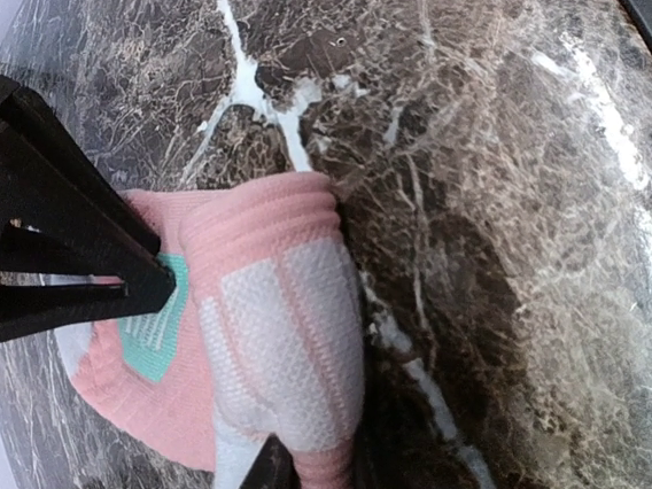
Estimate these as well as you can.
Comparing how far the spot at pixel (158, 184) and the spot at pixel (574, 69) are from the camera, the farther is the spot at pixel (158, 184).
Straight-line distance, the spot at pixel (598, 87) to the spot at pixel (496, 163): 3 centimetres.
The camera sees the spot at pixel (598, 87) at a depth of 7 centimetres.
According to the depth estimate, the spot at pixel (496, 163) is 8 centimetres from the camera.
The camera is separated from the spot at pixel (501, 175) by 8 centimetres.
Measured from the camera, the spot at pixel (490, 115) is 8 centimetres away.
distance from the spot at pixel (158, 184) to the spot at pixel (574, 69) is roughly 15 centimetres
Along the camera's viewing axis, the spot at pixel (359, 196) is 10 centimetres out.
